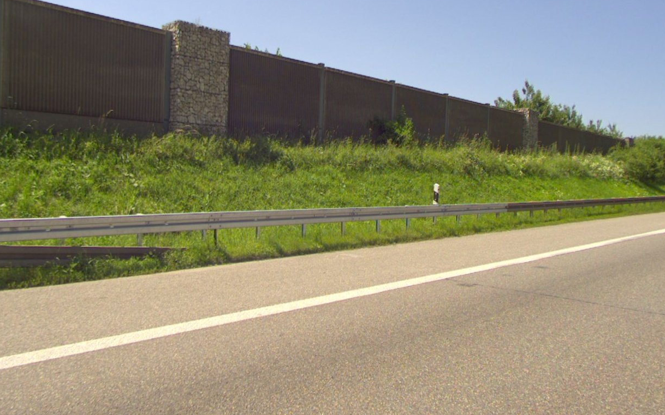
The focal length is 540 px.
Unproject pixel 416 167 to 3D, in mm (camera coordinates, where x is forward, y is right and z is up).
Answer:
(22818, 3368, 1585)

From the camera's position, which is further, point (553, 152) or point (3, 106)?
point (553, 152)

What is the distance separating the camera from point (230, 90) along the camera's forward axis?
59.1 feet

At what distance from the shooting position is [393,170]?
2141 centimetres

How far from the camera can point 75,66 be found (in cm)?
1374

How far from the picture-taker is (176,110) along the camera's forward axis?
16168 millimetres

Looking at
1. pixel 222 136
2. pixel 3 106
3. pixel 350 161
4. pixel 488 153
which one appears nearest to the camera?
pixel 3 106

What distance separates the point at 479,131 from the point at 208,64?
19.3 metres

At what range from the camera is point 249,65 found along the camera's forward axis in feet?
60.8

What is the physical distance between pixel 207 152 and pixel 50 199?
5.49m

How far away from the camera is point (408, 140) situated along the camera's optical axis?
23873 mm

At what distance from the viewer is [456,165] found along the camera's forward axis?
25.4 m

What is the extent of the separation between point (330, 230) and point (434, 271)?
3848mm

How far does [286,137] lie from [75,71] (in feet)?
26.1

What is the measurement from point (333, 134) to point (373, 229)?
8388mm

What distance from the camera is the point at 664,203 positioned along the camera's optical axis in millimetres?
32598

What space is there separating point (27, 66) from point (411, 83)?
700 inches

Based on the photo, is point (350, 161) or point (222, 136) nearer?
point (222, 136)

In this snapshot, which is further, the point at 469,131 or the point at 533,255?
the point at 469,131

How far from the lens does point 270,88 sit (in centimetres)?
1935

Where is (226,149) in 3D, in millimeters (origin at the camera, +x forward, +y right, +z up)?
(16126, -3229, 1690)

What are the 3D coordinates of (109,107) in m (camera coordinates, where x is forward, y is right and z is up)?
(14.66, -6.33, 2.73)

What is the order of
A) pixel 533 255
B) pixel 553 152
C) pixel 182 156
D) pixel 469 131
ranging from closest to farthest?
pixel 533 255 < pixel 182 156 < pixel 469 131 < pixel 553 152
